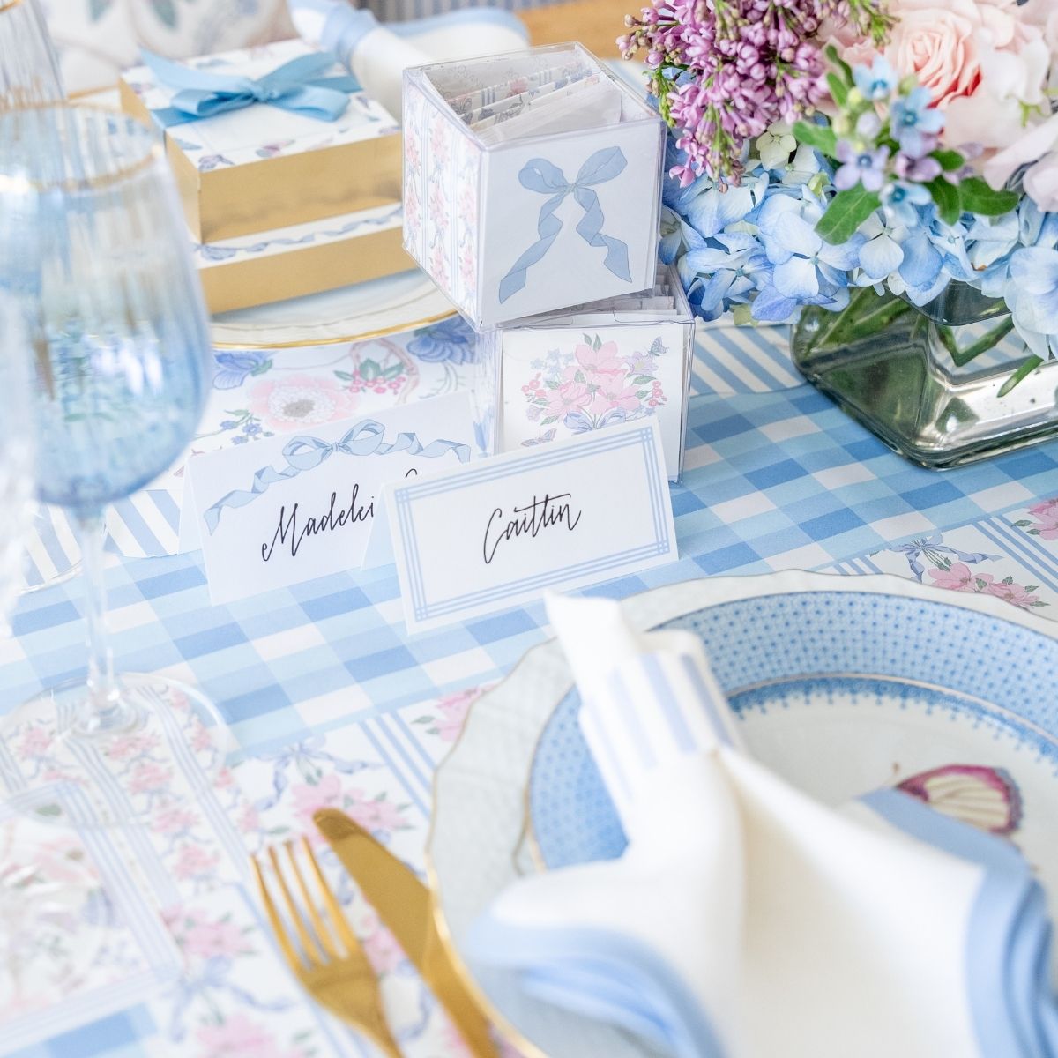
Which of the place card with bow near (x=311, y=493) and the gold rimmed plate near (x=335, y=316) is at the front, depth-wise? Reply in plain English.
Looks like the place card with bow.
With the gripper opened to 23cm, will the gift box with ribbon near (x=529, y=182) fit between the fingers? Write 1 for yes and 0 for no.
1
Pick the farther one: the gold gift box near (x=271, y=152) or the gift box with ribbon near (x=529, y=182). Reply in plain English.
It's the gold gift box.
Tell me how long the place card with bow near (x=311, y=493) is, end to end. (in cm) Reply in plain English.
10.3cm end to end.
